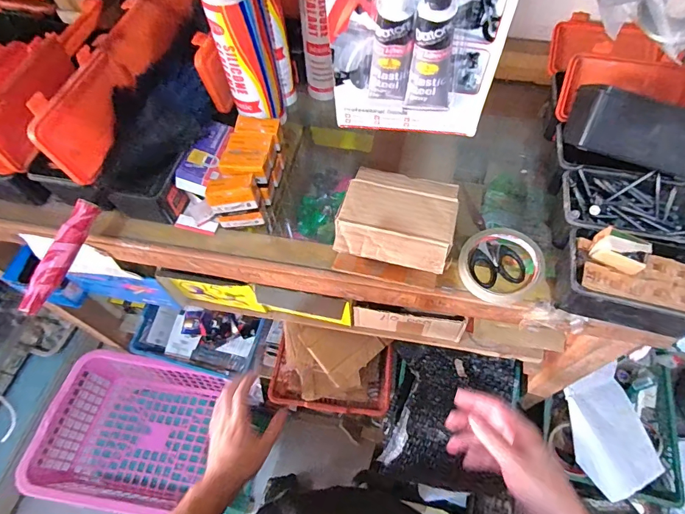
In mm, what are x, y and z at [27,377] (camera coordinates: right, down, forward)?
(-1060, 409, 1453)

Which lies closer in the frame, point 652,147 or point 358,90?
point 358,90

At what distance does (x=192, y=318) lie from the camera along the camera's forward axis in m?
0.948

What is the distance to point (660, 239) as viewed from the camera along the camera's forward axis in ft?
1.322

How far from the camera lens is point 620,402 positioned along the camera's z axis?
2.280ft

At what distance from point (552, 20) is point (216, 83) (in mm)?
496

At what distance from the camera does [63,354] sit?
1.486 m

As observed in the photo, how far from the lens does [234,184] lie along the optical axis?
0.460 metres

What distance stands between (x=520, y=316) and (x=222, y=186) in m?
0.359

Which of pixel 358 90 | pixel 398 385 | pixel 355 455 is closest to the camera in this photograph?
pixel 358 90

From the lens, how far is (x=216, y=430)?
549 millimetres

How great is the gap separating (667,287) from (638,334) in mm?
73

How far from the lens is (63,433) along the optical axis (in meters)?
1.506

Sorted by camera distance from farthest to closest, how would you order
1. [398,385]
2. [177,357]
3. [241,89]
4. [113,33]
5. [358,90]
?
[177,357]
[398,385]
[113,33]
[241,89]
[358,90]

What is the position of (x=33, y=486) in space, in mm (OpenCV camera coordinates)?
(-648, 483, 907)

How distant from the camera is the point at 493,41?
21.3cm

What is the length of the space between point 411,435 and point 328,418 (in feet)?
2.374

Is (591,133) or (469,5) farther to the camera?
(591,133)

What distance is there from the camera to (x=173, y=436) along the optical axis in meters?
1.055

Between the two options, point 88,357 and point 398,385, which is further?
point 88,357

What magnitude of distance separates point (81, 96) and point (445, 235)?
1.356 ft

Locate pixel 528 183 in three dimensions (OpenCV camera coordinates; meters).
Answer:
(0.246, -0.096, 0.522)

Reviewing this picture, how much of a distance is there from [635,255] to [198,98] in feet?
1.657
